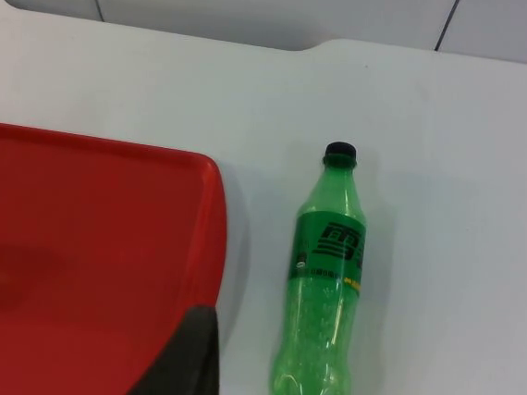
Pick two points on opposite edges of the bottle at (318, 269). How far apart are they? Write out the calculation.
Real size ≈ 5.7 cm
Edge pixels: (290, 267), (360, 274)
Size in pixels = √((360 − 290)² + (274 − 267)²) = 70 px
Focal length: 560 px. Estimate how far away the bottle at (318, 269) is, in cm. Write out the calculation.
Depth = focal length × real size ÷ size in pixels = 560 × 5.7 ÷ 70 = 45.6 cm
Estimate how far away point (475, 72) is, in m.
0.620
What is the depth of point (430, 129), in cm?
58.6
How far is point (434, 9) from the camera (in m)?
0.585
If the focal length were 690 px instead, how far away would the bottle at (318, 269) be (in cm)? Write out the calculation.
Depth = focal length × real size ÷ size in pixels = 690 × 5.7 ÷ 70 = 56.2 cm
